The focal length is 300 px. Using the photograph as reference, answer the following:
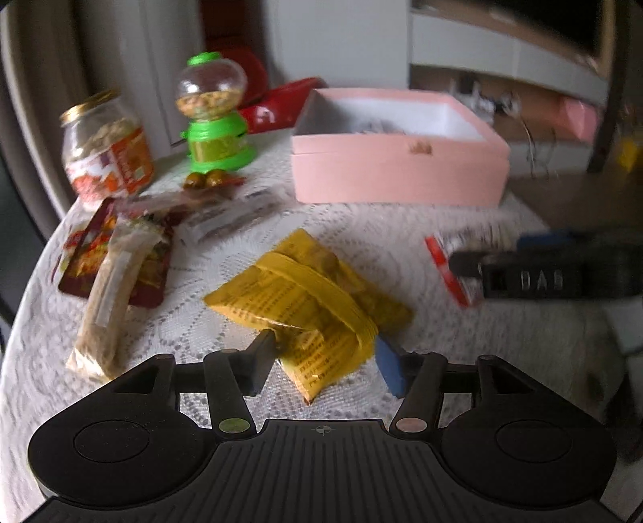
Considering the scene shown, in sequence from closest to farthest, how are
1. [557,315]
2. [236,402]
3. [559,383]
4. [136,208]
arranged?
[236,402]
[559,383]
[557,315]
[136,208]

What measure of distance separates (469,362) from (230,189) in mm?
267

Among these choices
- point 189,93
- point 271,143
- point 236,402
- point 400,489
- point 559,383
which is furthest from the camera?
point 271,143

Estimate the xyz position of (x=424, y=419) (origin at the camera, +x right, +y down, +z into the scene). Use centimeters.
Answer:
(2.4, 3.6, 6.2)

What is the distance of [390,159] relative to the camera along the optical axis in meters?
0.24

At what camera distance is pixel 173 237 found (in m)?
0.25

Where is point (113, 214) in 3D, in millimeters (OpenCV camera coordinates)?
(-185, -45, 217)

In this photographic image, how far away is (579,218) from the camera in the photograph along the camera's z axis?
113.2cm

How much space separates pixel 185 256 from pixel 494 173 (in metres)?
0.28

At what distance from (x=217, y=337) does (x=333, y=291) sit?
0.08 m

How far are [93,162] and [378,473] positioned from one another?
1.252ft

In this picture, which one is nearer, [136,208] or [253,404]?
[253,404]

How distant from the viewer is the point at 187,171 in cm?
34.9

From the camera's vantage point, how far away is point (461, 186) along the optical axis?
248 mm

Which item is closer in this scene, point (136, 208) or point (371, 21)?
point (136, 208)

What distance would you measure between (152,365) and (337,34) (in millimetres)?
972

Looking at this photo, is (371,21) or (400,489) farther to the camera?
(371,21)

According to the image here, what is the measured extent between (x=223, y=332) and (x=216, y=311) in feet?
0.05

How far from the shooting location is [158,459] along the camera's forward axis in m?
0.04

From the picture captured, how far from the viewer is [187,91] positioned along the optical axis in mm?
271

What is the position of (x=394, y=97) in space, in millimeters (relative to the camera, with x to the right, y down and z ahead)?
(101, -234, 364)

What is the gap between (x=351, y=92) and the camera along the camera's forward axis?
367mm

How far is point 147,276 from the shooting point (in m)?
0.20
